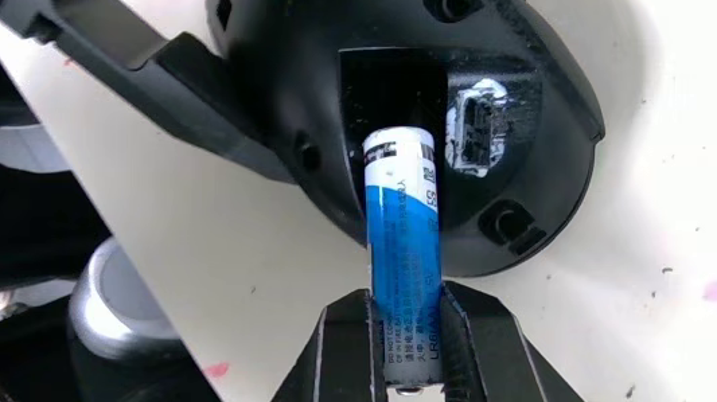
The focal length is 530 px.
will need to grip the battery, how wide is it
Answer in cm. 1.2 cm.
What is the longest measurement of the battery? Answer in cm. 4.7 cm.
